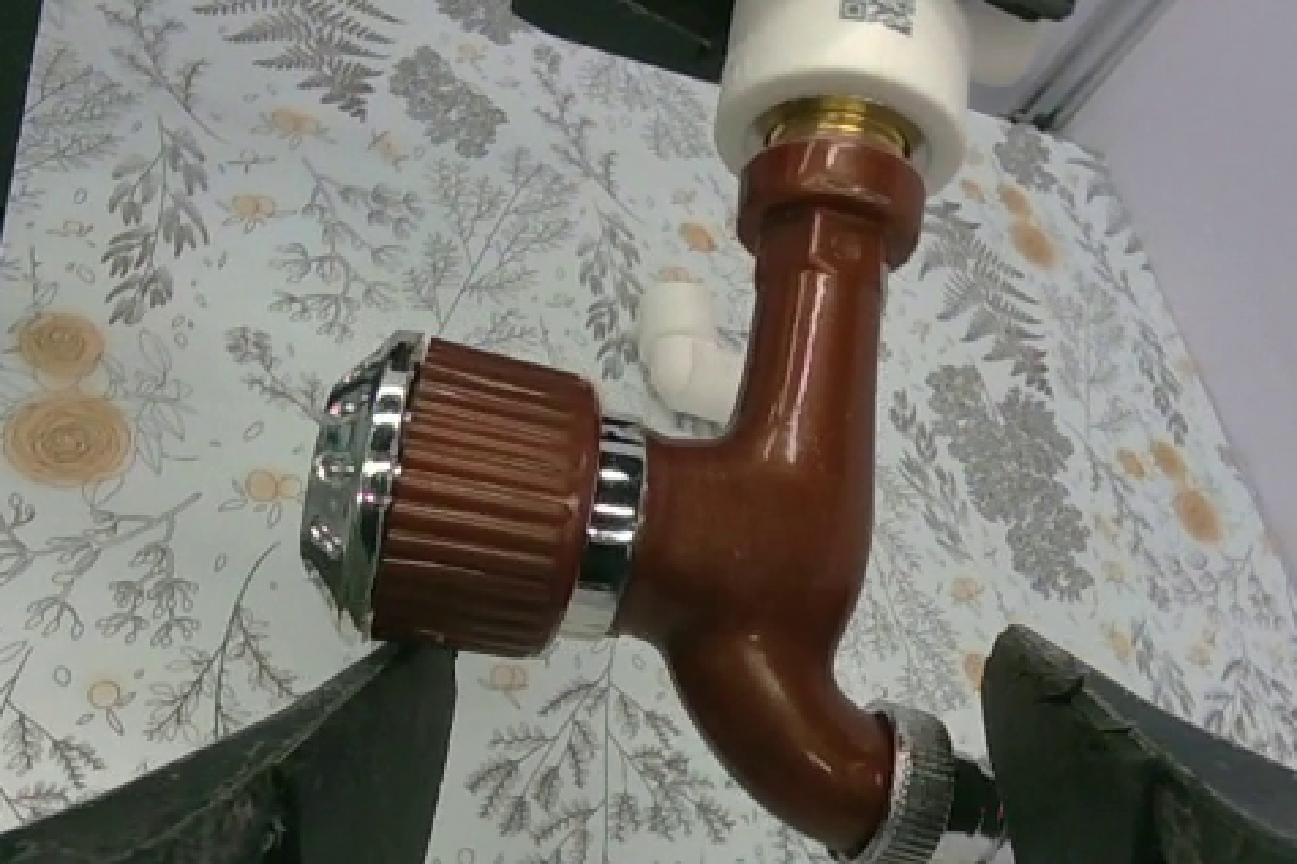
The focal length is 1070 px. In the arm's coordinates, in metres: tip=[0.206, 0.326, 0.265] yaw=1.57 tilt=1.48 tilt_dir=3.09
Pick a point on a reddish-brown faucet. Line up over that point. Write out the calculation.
Reddish-brown faucet: at (502, 516)
Going straight down, the gripper lands at: (715, 653)
Offset right in the picture ~ -0.038 m
Offset up in the picture ~ 0.000 m
Picture right, in the arm's axes = (cos(yaw), sin(yaw)) = (cos(1.57), sin(1.57)) = (0.001, 1.000)
Picture up, in the arm's axes = (-sin(yaw), cos(yaw)) = (-1.000, 0.001)
Move = offset right * picture right + offset up * picture up = -0.038 * (0.001, 1.000) + 0.000 * (-1.000, 0.001) = (0.000, -0.038) m
New position = tip + move = (0.206, 0.326) + (0.000, -0.038) = (0.206, 0.288) m
Distance to move = sqrt(0.000**2 + (-0.038)**2) = 0.038 m
Lined up to begin with (within 0.02 m)? 0.038 >= 0.02, so no
